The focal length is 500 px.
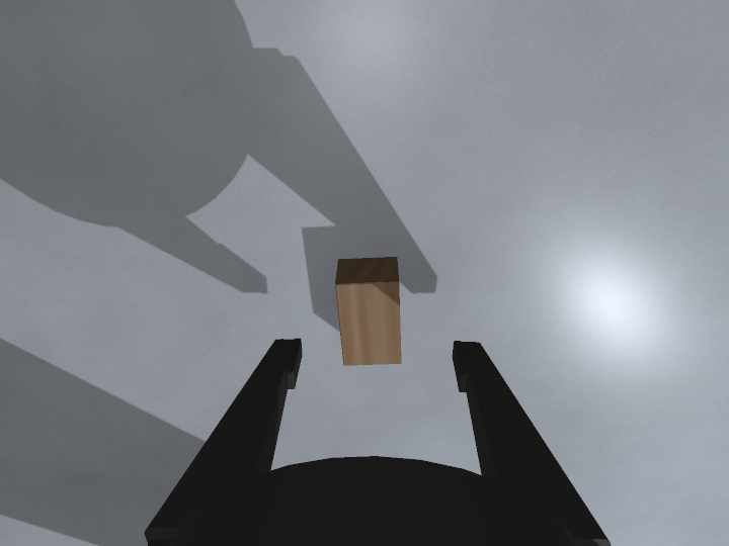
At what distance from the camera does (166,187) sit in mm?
153

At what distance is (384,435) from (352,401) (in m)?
0.023

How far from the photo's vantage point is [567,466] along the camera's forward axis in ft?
0.707

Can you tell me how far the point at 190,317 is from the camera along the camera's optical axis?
179 millimetres

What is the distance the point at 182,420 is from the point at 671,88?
20.5 cm

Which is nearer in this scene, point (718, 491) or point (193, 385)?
point (193, 385)

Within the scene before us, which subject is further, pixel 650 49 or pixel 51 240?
pixel 51 240

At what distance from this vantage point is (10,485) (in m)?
0.229

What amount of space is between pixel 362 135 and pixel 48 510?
0.767 ft

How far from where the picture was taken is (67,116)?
0.469 ft

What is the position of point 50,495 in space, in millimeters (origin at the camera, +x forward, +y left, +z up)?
(233, 146, -104)

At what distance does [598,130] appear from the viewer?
0.142 m

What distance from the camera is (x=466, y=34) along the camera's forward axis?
130 millimetres

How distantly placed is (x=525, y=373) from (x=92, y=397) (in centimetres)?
17.0

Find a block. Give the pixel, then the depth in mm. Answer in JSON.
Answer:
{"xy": [369, 310], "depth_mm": 156}

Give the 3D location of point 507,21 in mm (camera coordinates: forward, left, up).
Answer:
(128, -37, 65)

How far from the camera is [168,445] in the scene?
0.700ft

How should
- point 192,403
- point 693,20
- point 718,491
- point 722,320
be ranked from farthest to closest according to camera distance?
1. point 718,491
2. point 192,403
3. point 722,320
4. point 693,20
